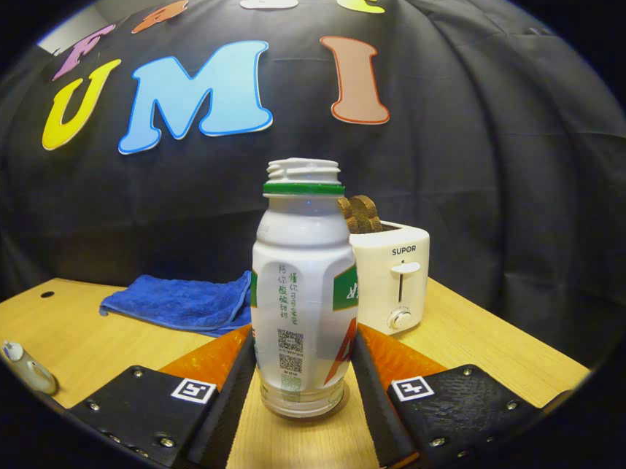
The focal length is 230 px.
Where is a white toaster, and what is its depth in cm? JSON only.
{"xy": [392, 250], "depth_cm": 25.1}
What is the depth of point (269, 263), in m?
0.096
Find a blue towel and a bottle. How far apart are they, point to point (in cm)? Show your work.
Blue towel: at (198, 306), depth: about 34.6 cm
Bottle: at (304, 273), depth: about 9.2 cm
Gap across the image: about 22.2 cm
Depth gap = 34.6 - 9.2 = 25.4 cm
Distance = sqrt(gap across the image^2 + depth gap^2) = sqrt(22.2^2 + 25.4^2) = 33.7 cm
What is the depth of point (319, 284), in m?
0.093
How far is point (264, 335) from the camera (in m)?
0.105
